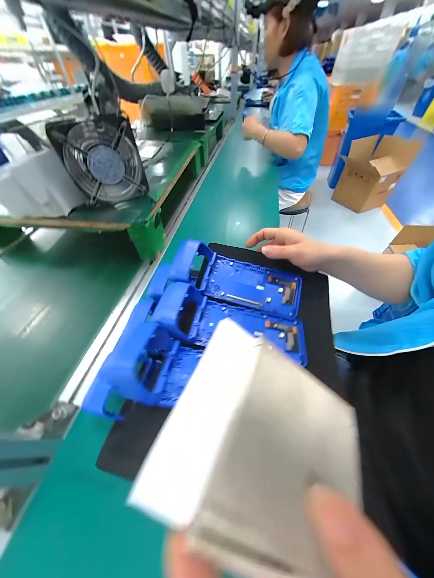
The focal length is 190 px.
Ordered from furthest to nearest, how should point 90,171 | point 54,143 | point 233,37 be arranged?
point 233,37, point 90,171, point 54,143

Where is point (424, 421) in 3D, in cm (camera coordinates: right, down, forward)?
(27.9, 17.9, 25.4)

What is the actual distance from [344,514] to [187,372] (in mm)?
177

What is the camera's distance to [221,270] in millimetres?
349

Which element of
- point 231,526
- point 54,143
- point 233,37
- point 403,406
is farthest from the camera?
point 233,37

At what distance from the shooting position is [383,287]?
35.6cm

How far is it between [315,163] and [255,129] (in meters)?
0.356

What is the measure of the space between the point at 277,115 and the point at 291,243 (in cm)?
86.5

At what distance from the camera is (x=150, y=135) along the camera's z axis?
40.91 inches

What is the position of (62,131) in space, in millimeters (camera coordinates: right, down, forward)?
(-276, -281, 336)

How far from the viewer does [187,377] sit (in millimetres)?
226

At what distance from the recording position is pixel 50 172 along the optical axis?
1.280 feet

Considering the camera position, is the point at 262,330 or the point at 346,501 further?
the point at 262,330

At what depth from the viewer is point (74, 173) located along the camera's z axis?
15.04 inches

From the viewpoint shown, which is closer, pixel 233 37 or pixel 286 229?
pixel 286 229

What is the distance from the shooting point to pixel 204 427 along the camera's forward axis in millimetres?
90

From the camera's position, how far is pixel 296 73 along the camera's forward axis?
2.434 feet

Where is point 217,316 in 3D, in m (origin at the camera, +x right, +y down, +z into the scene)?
(0.001, 0.046, 0.308)

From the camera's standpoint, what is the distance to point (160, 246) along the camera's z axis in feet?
1.658

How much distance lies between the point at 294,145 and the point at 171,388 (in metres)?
1.047

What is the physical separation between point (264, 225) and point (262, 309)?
4.068 feet

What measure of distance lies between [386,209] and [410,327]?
2561 mm
